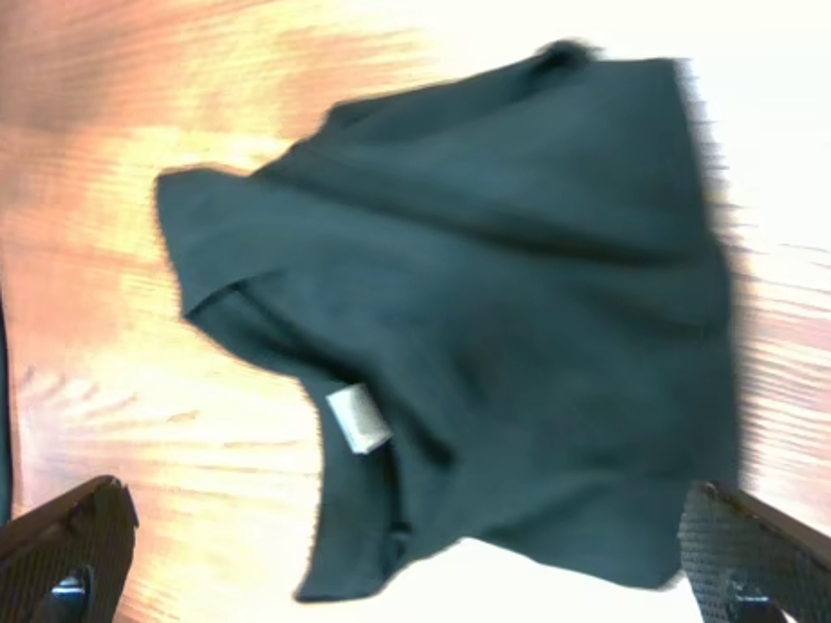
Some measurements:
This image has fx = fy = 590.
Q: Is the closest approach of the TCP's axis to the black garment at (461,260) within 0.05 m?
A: yes
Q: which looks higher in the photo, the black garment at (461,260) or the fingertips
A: the black garment at (461,260)
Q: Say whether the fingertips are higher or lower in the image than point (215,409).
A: lower
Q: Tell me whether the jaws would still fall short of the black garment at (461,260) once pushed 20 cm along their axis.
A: no
